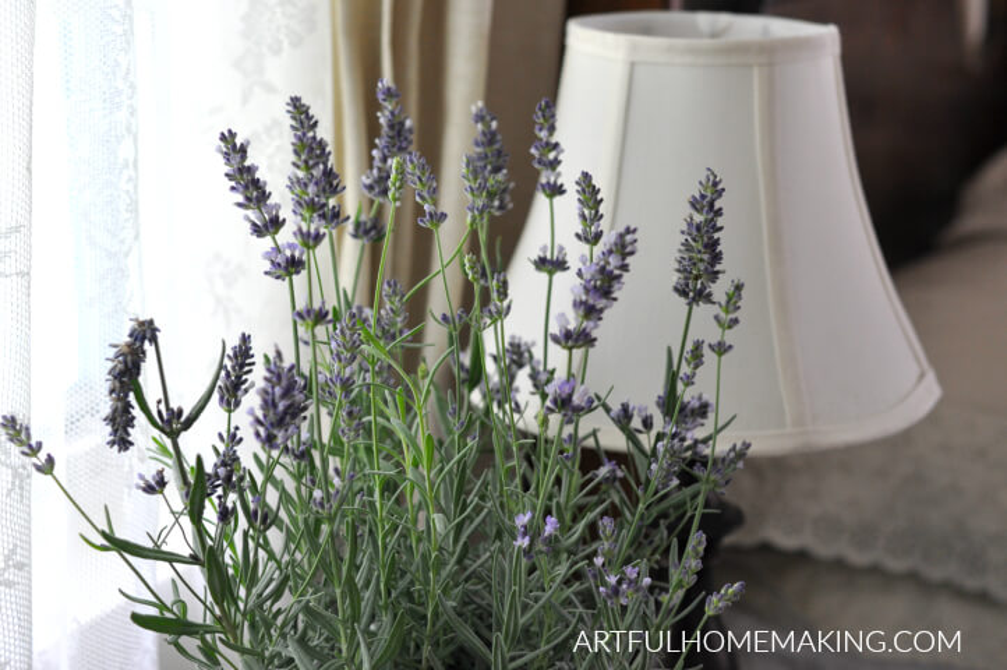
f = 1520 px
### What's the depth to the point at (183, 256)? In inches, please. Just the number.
32.8

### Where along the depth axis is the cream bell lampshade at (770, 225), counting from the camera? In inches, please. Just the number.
33.7

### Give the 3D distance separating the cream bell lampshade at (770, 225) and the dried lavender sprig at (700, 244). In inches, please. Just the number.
7.2

